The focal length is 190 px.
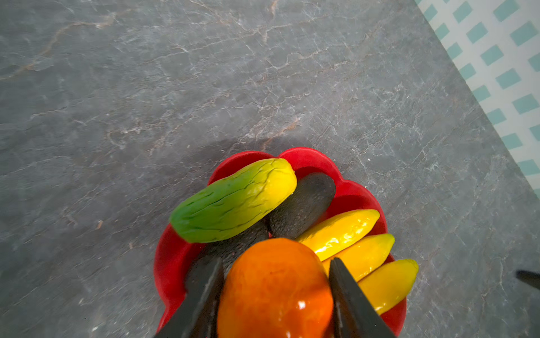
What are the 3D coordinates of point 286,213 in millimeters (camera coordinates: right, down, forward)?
(16, 51, 210)

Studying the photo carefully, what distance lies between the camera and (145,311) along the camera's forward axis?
195 mm

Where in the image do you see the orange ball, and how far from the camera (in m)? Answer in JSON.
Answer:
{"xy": [274, 286], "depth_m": 0.077}

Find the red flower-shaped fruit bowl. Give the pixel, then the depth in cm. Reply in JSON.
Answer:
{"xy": [171, 263], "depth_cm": 17.4}

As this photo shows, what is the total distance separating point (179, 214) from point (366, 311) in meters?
0.14

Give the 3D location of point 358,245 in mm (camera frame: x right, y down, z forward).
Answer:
(96, 85, 211)

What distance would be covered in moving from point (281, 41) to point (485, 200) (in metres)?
0.47

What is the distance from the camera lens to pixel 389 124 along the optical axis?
35.1 cm

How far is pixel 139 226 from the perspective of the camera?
0.21 m

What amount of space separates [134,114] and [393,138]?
414 mm

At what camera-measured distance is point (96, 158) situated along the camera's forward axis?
0.22m

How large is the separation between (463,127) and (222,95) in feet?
1.61

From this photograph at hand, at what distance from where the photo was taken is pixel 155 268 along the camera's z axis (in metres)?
0.16

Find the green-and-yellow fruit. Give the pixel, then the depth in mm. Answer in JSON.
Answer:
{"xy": [233, 201], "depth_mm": 167}

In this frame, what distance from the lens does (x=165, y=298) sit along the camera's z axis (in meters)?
0.16

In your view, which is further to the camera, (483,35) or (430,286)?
(483,35)

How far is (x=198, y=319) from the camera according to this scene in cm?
6.6

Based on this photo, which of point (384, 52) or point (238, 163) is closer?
point (238, 163)

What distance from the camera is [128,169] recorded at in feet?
0.75

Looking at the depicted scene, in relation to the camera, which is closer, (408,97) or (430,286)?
(430,286)
